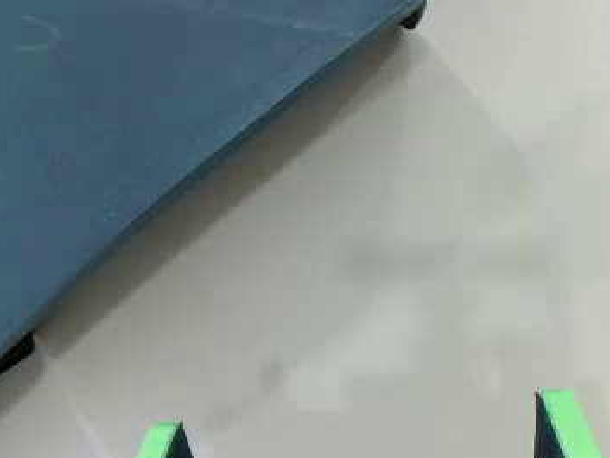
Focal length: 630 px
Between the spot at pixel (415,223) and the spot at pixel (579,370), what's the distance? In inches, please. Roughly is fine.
roughly 3 inches
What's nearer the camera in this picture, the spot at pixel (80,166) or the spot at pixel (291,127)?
the spot at pixel (80,166)
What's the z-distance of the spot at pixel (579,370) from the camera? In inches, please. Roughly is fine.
roughly 9 inches
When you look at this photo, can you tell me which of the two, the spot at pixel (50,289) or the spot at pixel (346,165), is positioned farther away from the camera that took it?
the spot at pixel (346,165)
